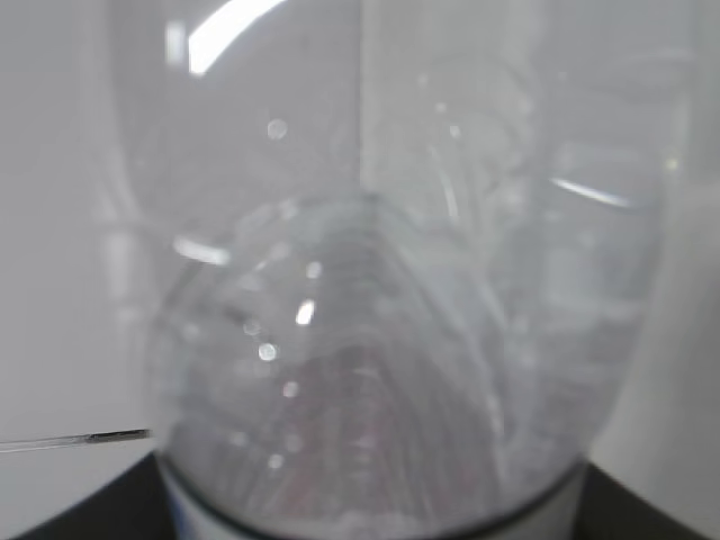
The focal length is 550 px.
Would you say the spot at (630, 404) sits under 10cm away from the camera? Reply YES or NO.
NO.
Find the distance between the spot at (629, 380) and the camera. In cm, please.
22.0cm.
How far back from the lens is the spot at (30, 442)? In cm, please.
37.3cm.
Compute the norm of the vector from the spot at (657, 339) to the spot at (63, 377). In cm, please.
32.7cm.
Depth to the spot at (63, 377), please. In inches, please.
13.6in.
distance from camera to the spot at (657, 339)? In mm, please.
203mm.
